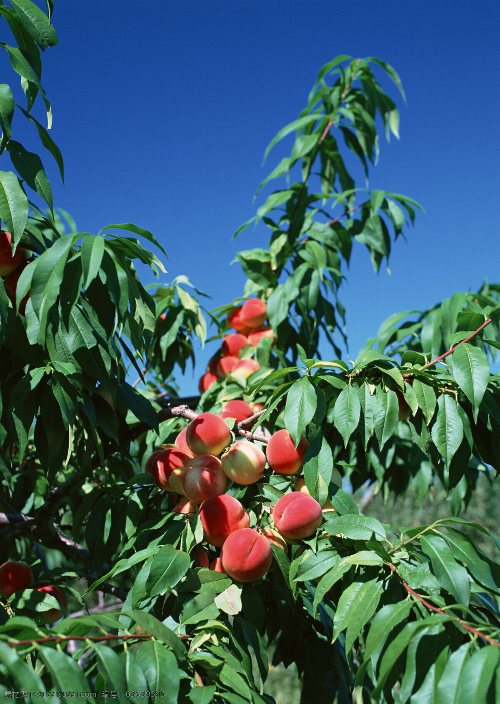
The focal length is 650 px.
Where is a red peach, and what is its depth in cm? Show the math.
Location: (246, 555)
Edge pixels: (244, 528), (248, 581)
Size in pixels = sqrt((248 - 244)**2 + (581 - 528)**2) = 53 px
Actual size ~ 6.9 cm
Depth = focal length * actual size / size in pixels = 650 * 6.9 / 53 = 84.6 cm
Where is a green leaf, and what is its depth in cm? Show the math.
Location: (471, 373)
Edge pixels: (466, 342), (476, 420)
Size in pixels = sqrt((476 - 466)**2 + (420 - 342)**2) = 79 px
Actual size ~ 10.5 cm
Depth = focal length * actual size / size in pixels = 650 * 10.5 / 79 = 86.4 cm
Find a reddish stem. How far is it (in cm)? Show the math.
Location: (456, 345)
Edge pixels: (420, 371), (491, 320)
Size in pixels = sqrt((491 - 420)**2 + (371 - 320)**2) = 87 px
Actual size ~ 12.9 cm
Depth = focal length * actual size / size in pixels = 650 * 12.9 / 87 = 96.4 cm
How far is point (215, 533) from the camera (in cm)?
87.7
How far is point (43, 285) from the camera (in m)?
0.792
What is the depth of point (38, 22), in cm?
89.6
